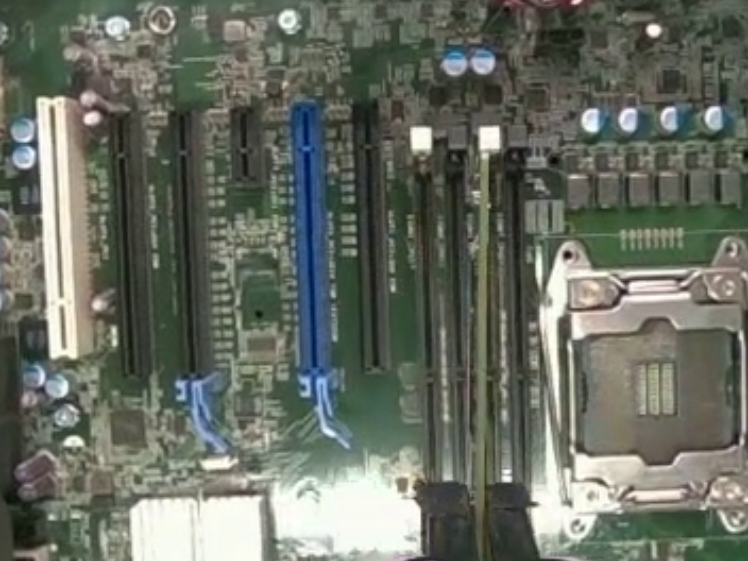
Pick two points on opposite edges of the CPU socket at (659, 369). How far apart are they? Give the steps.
Physical size ≈ 8.3 cm
Edge pixels: (658, 269), (661, 509)
Apparent size = √((661 - 658)² + (509 - 269)²) = 240 px
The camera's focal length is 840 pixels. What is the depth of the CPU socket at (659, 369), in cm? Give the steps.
Depth = focal length · physical size / apparent size = 840 · 8.3 / 240 = 29.1 cm
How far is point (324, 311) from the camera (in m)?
0.282
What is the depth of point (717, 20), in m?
0.287
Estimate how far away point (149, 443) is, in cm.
29.0
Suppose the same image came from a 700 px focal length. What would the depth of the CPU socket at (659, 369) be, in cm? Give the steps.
Depth = focal length · physical size / apparent size = 700 · 8.3 / 240 = 24.2 cm
